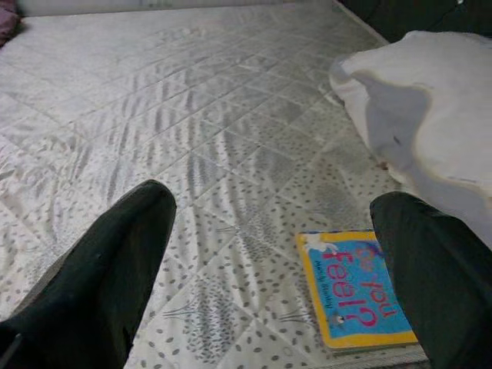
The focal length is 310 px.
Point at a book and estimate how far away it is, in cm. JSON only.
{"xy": [359, 313], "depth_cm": 39.3}
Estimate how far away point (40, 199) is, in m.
0.541
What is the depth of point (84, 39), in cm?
105.9
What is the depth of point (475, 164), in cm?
41.6
